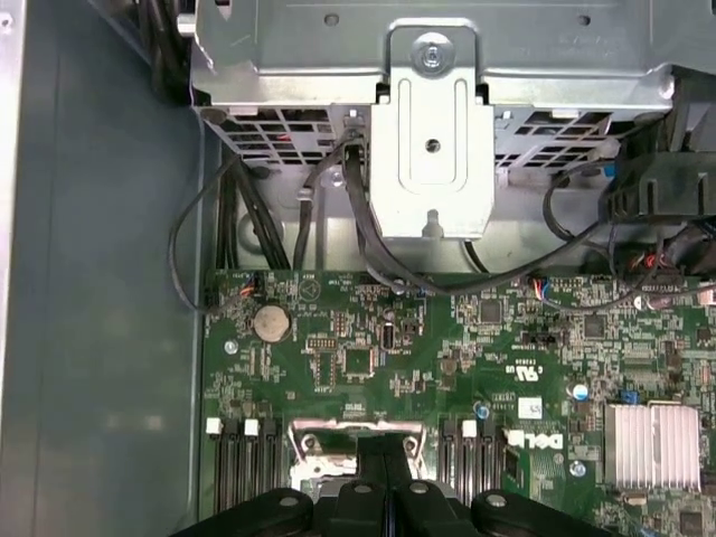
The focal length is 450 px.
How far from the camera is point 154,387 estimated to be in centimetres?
20.2

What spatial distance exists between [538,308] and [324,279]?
12.1cm

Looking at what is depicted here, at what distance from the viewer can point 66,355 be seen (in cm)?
14.1

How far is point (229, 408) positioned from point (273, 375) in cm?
3.1

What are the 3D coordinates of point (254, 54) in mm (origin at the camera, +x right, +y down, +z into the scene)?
(-39, -85, 170)

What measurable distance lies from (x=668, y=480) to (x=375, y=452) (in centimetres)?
19.4

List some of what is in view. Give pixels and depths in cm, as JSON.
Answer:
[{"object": "green board", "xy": [369, 358], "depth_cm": 25.0}]

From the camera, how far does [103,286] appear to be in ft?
0.532

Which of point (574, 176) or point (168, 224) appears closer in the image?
point (168, 224)

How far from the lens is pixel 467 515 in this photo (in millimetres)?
98

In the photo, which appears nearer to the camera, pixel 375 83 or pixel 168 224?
pixel 375 83

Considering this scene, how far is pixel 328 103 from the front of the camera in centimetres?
17.7

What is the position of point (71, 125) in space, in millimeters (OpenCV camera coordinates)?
(-93, -48, 143)

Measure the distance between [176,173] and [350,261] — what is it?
0.350ft

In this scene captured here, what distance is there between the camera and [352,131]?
205 mm

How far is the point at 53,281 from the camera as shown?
13.5 centimetres

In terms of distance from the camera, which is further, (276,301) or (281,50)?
(276,301)

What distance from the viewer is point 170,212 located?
21.6 cm
